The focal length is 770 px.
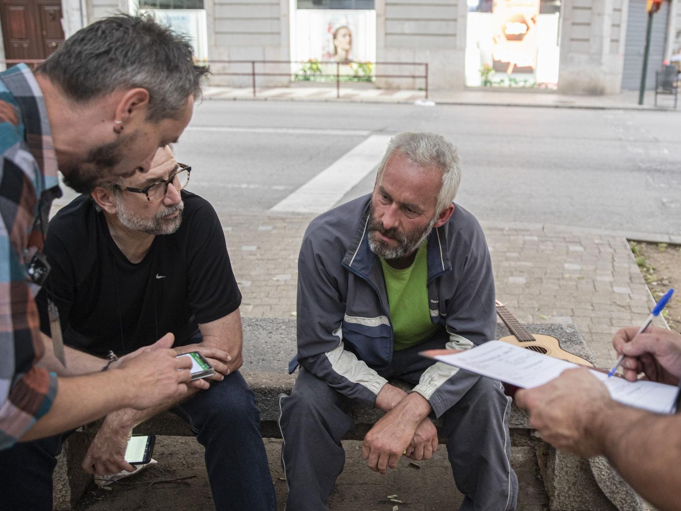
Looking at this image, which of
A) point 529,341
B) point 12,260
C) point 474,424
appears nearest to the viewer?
point 12,260

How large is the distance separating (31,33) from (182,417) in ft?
81.8

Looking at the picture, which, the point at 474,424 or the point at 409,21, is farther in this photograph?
the point at 409,21

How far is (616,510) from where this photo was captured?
3010mm

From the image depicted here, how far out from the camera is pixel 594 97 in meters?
21.3

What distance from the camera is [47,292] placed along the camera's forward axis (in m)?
2.62

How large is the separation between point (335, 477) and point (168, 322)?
867 millimetres

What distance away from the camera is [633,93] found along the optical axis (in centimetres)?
2311

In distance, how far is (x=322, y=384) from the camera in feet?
9.36

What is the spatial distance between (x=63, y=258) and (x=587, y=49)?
2144 centimetres

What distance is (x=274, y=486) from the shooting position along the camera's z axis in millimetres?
3264

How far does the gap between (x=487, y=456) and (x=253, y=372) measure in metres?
1.03

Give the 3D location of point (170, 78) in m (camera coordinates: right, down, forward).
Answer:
(-0.39, -0.41, 1.84)

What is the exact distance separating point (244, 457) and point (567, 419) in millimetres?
1519

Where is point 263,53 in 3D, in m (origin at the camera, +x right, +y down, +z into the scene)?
(-2.29, -6.07, 23.62)

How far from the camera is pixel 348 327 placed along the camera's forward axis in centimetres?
296

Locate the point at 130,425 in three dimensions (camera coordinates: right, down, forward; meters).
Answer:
(-0.72, 0.59, 2.70)

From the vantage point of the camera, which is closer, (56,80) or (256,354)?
(56,80)

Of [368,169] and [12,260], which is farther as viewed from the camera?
[368,169]

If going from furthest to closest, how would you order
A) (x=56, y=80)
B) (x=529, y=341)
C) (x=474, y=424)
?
(x=529, y=341), (x=474, y=424), (x=56, y=80)

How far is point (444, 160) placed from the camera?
2943mm

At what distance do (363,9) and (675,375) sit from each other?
22.6 meters

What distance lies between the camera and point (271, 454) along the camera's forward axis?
3695mm
